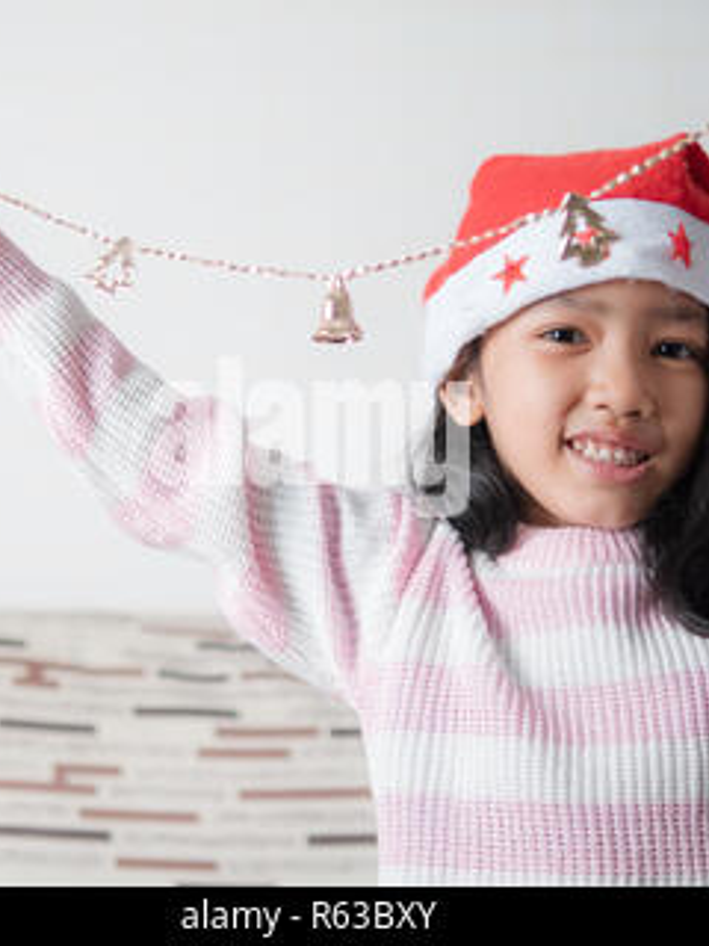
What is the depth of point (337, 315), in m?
0.82
